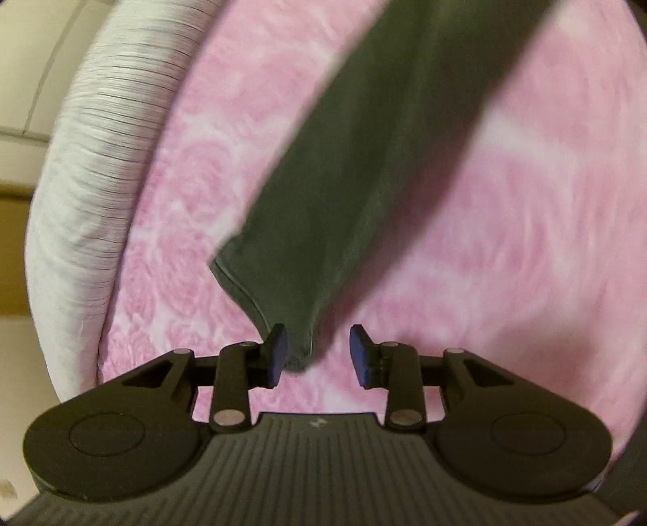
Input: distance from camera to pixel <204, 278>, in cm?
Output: 30.6 cm
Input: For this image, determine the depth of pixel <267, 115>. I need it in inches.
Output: 10.5 in
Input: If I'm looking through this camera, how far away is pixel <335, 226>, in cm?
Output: 21.3 cm
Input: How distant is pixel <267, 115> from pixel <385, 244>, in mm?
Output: 173 mm
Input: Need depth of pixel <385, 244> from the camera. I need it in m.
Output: 0.206 m
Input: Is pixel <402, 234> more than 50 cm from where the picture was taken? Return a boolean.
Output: False
